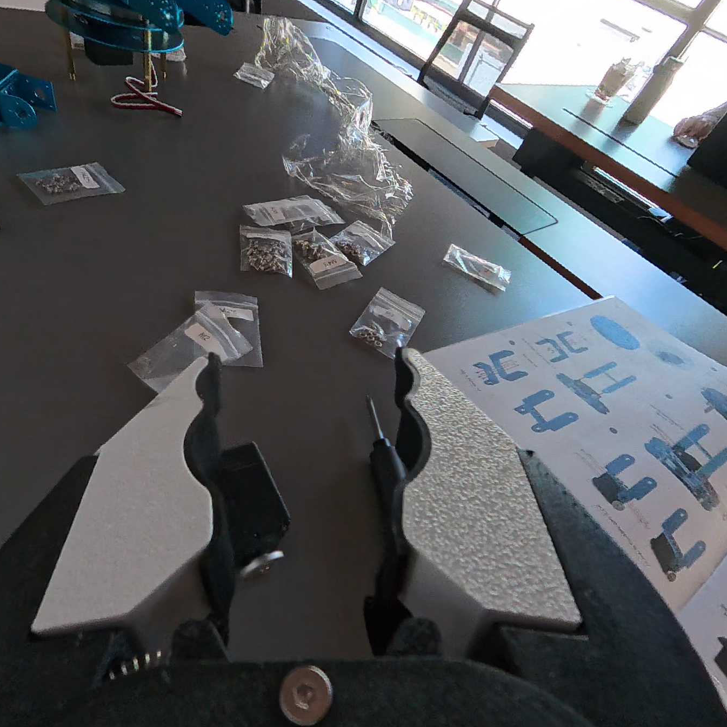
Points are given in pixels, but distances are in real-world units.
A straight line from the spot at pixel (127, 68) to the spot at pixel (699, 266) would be 127.2 centimeters long.
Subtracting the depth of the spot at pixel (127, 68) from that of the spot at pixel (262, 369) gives -19.8 centimeters.
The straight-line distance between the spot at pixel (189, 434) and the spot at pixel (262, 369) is 17.3 centimeters.
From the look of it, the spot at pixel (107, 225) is 29.6 centimeters from the camera.
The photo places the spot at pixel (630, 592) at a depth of 6.8 centimeters.
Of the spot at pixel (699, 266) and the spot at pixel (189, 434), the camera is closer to the spot at pixel (189, 434).
